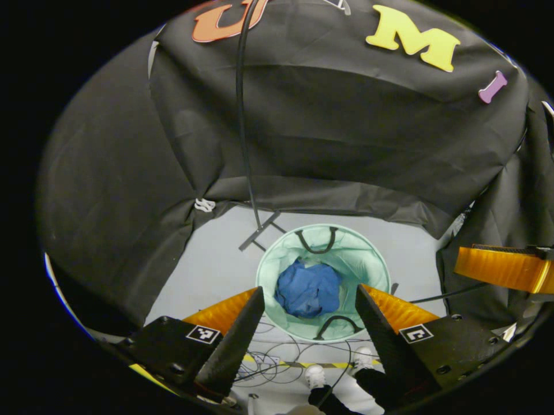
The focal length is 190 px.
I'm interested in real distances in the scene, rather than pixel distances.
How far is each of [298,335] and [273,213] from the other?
2.915 ft

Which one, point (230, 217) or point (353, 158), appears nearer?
point (353, 158)

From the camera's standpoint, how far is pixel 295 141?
0.71 m

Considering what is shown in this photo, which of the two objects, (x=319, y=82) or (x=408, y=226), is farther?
(x=408, y=226)

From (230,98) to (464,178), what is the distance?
1079 mm

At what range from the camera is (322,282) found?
530 mm

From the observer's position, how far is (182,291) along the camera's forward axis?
827 mm

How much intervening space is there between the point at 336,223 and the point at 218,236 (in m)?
0.70

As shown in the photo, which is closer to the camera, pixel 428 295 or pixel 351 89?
pixel 351 89

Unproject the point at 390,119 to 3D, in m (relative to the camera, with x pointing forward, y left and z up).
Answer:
(0.475, -0.371, 0.355)

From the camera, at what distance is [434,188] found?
632 millimetres

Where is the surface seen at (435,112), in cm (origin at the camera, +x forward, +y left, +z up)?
(36.1, -50.0, 37.9)

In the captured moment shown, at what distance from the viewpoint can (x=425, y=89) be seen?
1.033 ft

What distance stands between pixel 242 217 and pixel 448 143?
1161 mm

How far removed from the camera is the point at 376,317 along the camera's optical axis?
8.2 centimetres

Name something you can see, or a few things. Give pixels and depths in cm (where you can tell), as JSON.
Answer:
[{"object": "blue clothes", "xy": [307, 288], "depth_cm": 51.2}, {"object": "laundry hamper", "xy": [374, 260]}]

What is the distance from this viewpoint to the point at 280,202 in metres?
1.08

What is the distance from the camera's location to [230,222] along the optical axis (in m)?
1.13
